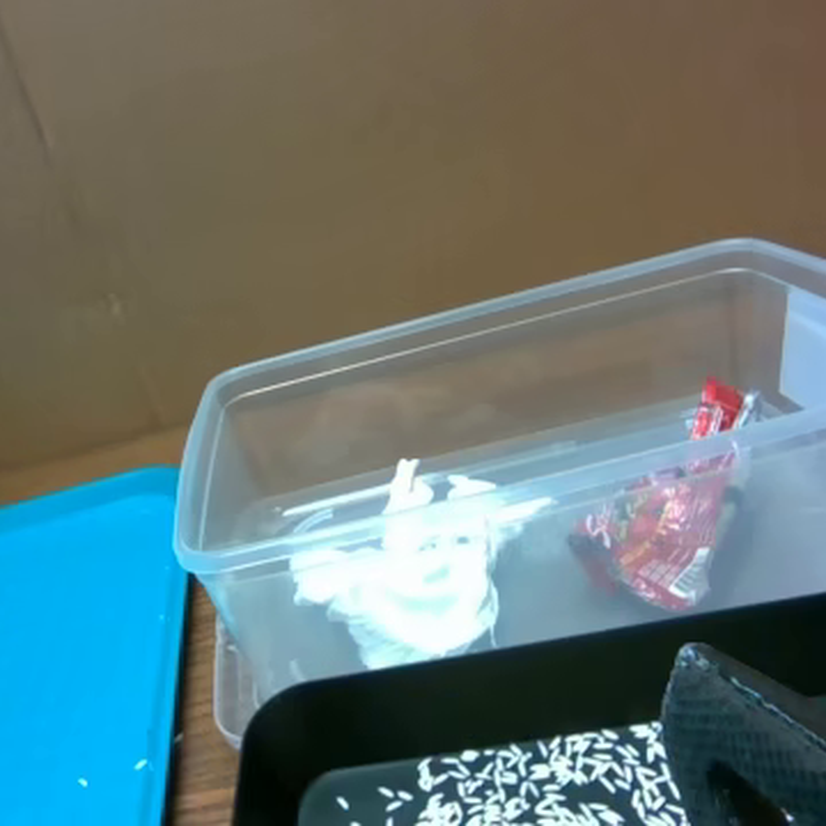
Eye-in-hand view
Please report the distance between the fingertips and the red snack wrapper at (645, 540). [inches] Format: JSON
Answer:
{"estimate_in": 9.2}
